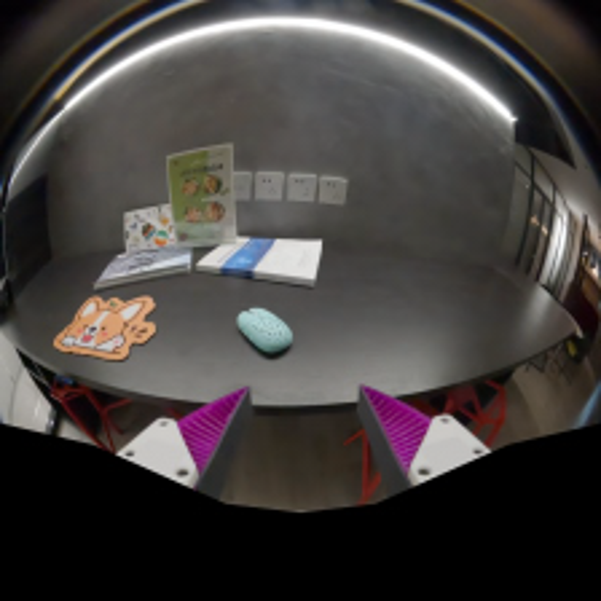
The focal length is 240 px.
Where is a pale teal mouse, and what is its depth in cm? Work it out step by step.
Position in the image: (264, 331)
Edge pixels: (250, 344), (276, 317)
Size in pixels = sqrt((276 - 250)^2 + (344 - 317)^2) = 37 px
True size ≈ 5.7 cm
Depth = focal length * true size / size in pixels = 240 * 5.7 / 37 = 37.0 cm
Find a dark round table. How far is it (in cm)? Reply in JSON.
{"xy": [376, 323], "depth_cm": 42.4}
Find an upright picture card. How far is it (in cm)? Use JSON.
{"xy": [199, 191], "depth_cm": 59.2}
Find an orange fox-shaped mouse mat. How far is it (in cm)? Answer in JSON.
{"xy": [108, 328], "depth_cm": 33.2}
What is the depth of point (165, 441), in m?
0.07
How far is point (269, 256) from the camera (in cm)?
60.2
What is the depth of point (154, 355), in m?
0.31
